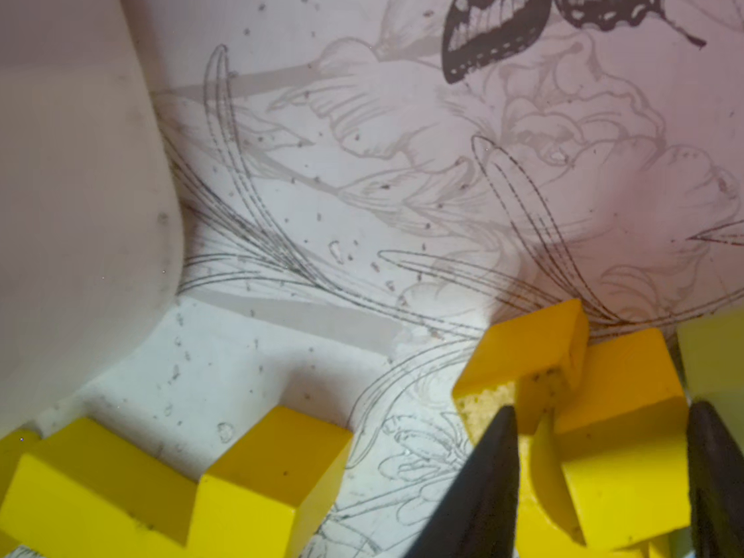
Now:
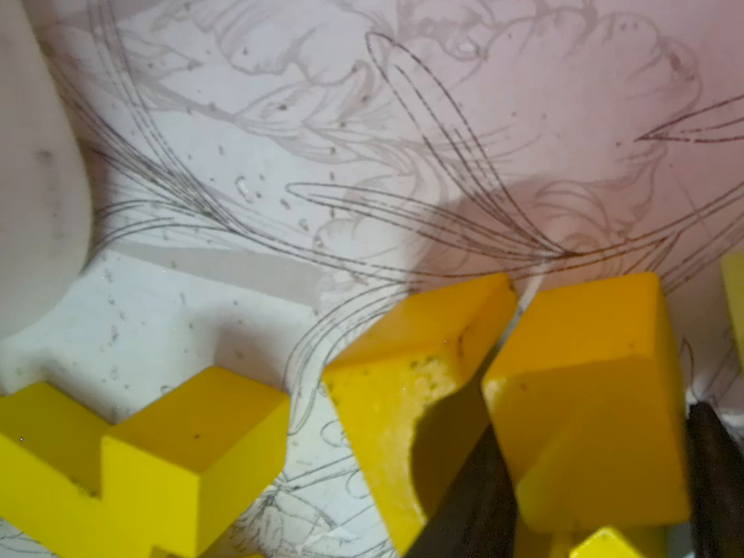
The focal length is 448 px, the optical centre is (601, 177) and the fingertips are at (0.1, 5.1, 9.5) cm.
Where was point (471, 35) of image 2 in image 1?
[563, 147]
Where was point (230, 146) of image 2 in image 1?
[328, 214]
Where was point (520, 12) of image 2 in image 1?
[605, 135]
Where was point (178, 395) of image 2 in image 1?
[259, 432]
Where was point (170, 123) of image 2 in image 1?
[271, 189]
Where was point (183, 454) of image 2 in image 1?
[275, 489]
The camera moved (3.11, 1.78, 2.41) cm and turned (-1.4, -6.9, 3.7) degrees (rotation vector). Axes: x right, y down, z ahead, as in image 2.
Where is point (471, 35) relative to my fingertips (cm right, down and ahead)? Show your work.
Match in image 1: (563, 147)
Lens distortion: small
Corrected for the turn = (563, 147) rotated by (1.4, 6.9, -3.7) degrees = (615, 137)
Parallax in x = 615 − 471 = 144 px
Pixels from centre = 615 − 601 = 14 px
Depth = (focal length × move right − pixels from centre × move ahead) / parallax = (448 × 3.11 − 14 × 2.41) / 144 = (1393.28 − 33.74) / 144 = 1359.54 / 144 = 9.4 cm
Right of the camera ≈ -2.7 cm
Down from the camera ≈ -2.8 cm
Offset = (right, down, depth) − fingertips = (-2.7, -2.8, 9.4) − (0.1, 5.1, 9.5) = (-2.8, -7.9, -0.1) cm
Between the fingers? no
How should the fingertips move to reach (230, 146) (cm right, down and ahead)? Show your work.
Match in image 1: (328, 214)
Lens distortion: small
Corrected for the turn = (328, 214) rotated by (1.4, 6.9, -3.7) degrees = (400, 216)
Parallax in x = 400 − 230 = 170 px
Pixels from centre = 400 − 601 = -201 px
Depth = (focal length × move right − pixels from centre × move ahead) / parallax = (448 × 3.11 − (-201) × 2.41) / 170 = (1393.28 − (-484.41)) / 170 = 1877.69 / 170 = 11.0 cm
Right of the camera = (x − centre x) × depth / focal length = (230 − 601) × 11.0 / 448 = -9.1 cm
Down from the camera = (y − centre y) × depth / focal length = (146 − 177) × 11.0 / 448 = -0.8 cm
Offset = (right, down, depth) − fingertips = (-9.1, -0.8, 11.0) − (0.1, 5.1, 9.5) = (-9.2, -5.9, 1.5) cm
Between the fingers? no
